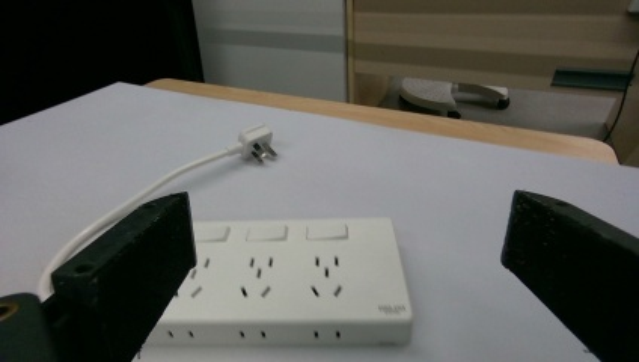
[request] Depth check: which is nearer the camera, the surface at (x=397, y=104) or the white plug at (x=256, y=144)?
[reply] The white plug at (x=256, y=144) sits closer.
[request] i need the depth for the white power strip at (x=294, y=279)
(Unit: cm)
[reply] 20.5 centimeters or so.
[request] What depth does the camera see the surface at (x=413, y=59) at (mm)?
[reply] Looks like 1343 millimeters.
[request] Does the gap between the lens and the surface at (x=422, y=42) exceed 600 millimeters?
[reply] Yes.
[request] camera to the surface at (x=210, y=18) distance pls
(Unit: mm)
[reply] The depth is 1524 millimeters.
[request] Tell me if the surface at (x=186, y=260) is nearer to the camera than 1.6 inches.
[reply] No.
